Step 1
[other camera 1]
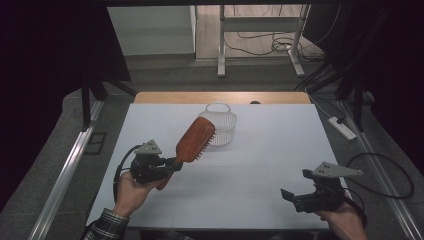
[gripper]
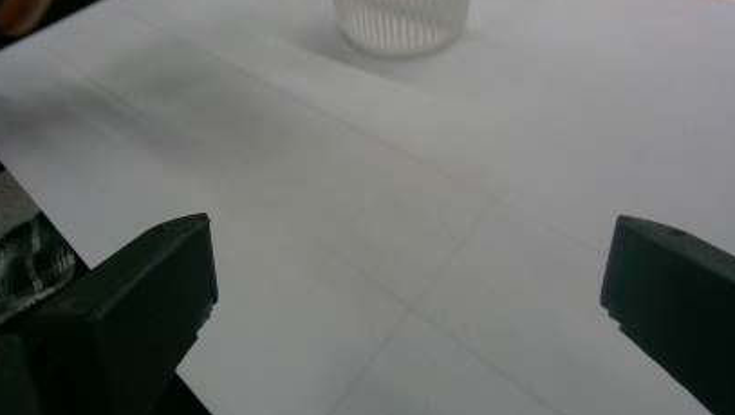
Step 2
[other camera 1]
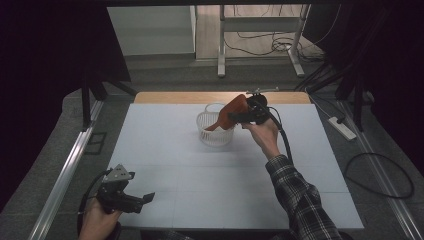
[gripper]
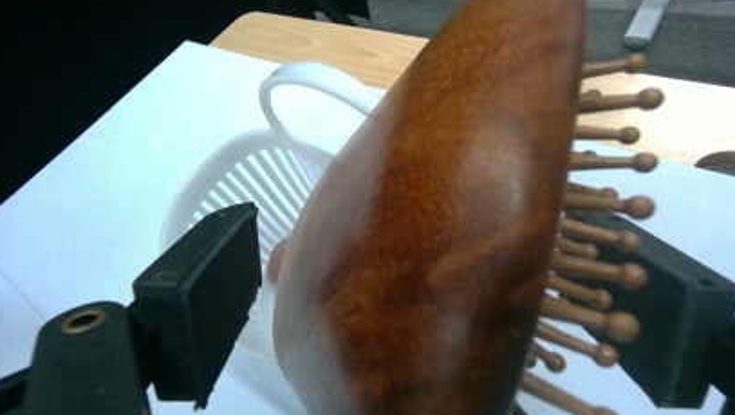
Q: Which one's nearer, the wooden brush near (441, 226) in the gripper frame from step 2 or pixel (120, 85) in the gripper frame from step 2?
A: The wooden brush near (441, 226) in the gripper frame from step 2
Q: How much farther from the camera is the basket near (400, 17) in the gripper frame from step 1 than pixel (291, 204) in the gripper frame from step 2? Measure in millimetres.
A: 83 mm
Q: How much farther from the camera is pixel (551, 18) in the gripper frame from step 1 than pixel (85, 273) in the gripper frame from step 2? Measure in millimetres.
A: 59 mm
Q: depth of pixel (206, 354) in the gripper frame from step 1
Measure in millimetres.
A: 226 mm
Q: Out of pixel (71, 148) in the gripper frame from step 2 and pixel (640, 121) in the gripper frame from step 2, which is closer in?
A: Pixel (640, 121) in the gripper frame from step 2
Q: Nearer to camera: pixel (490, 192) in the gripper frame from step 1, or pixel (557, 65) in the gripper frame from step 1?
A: Pixel (490, 192) in the gripper frame from step 1
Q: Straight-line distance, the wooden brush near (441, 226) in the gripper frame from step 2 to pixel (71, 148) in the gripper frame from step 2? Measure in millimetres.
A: 493 mm
